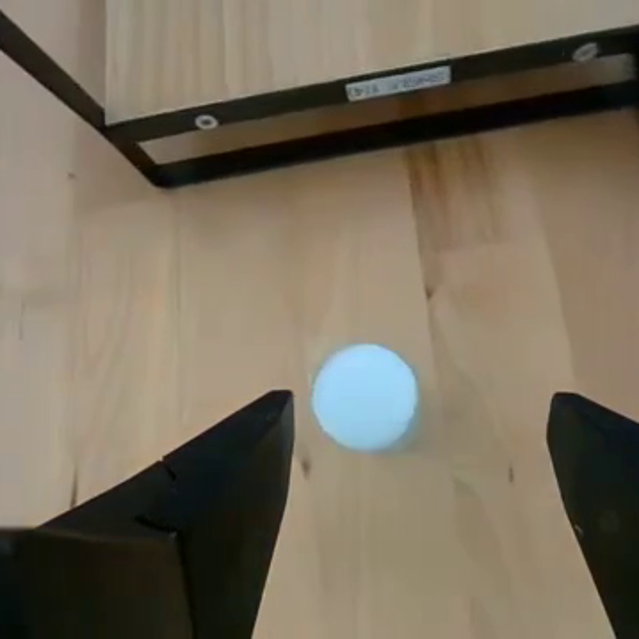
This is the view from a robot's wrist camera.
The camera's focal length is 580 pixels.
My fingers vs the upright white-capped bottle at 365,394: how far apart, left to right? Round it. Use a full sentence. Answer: The sideways correction needed to align the end effector with the upright white-capped bottle at 365,394 is 1 cm to the left.
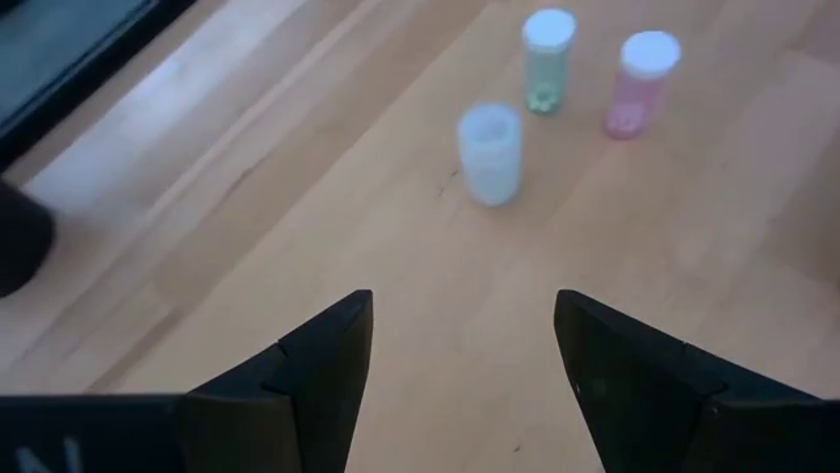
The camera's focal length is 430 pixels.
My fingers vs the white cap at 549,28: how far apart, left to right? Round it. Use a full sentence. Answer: The sideways correction needed to align the end effector with the white cap at 549,28 is 6 cm to the right.
